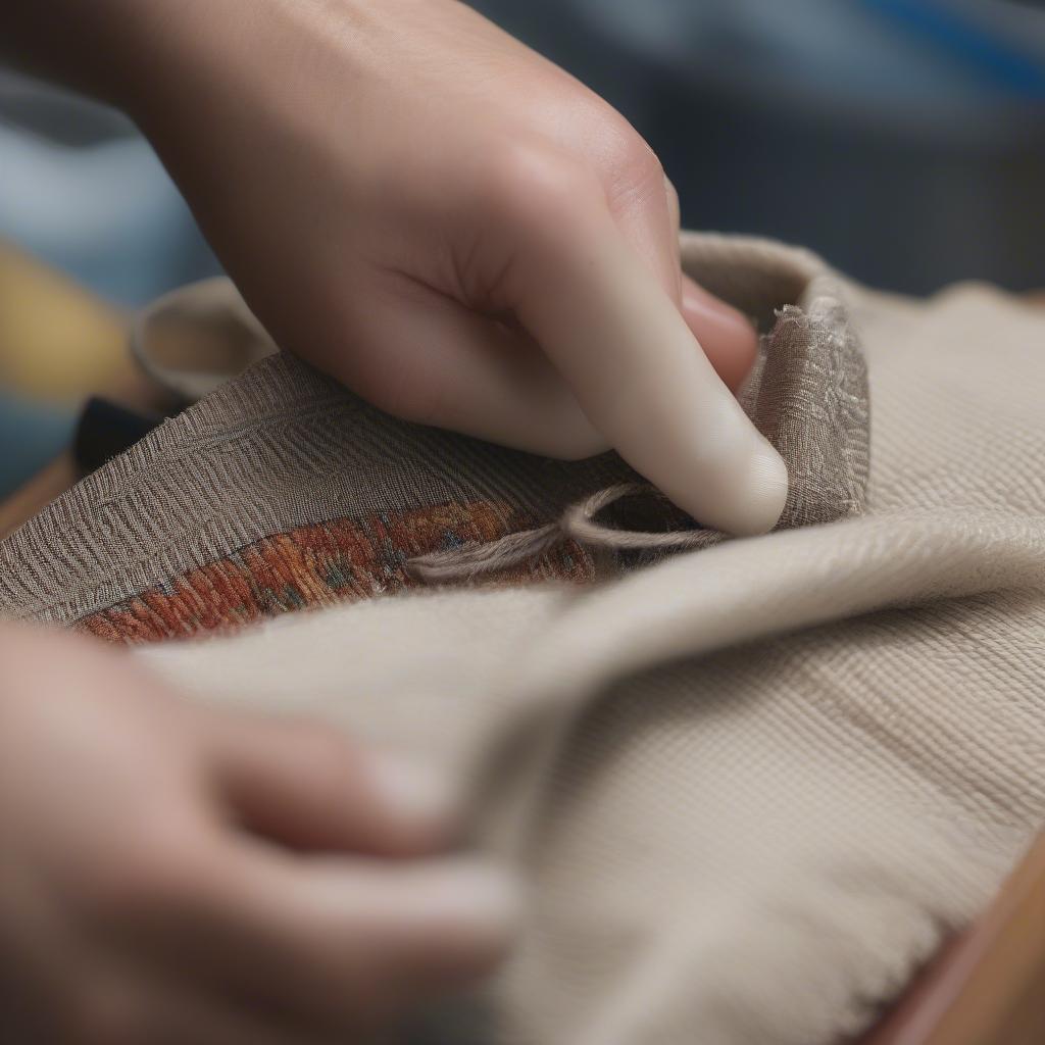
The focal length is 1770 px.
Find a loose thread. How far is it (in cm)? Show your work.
Location: (551, 536)
Edges: (406, 567), (716, 533)
Span in pixels = sqrt((716 - 406)^2 + (567 - 533)^2) = 312 px
Real span ≈ 7.0 cm
Depth = focal length * real span / span in pixels = 1770 * 7.0 / 312 = 39.7 cm
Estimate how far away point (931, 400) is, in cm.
45.5
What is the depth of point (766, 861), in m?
0.326
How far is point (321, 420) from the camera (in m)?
0.420
